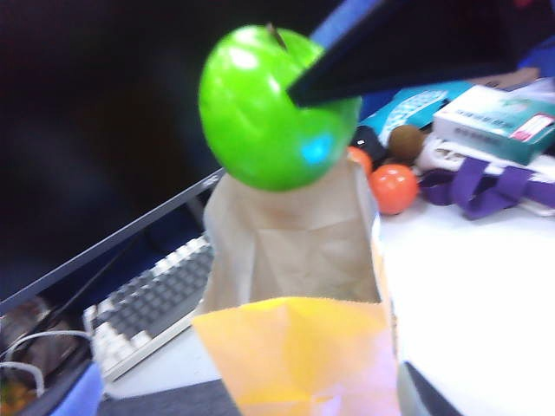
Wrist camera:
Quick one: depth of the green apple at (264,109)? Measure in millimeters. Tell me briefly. Roughly 166 millimetres from the viewpoint.
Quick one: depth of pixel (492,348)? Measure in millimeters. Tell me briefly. Roughly 410 millimetres from the viewpoint.
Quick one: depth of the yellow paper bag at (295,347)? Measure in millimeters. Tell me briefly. Roughly 203 millimetres from the viewpoint.
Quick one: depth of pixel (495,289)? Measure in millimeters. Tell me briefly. Roughly 462 millimetres from the viewpoint.
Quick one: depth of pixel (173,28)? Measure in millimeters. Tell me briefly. Roughly 452 millimetres from the viewpoint.
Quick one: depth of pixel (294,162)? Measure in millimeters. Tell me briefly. Roughly 176 millimetres from the viewpoint.
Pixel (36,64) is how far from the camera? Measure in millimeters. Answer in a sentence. It's about 398 millimetres away.
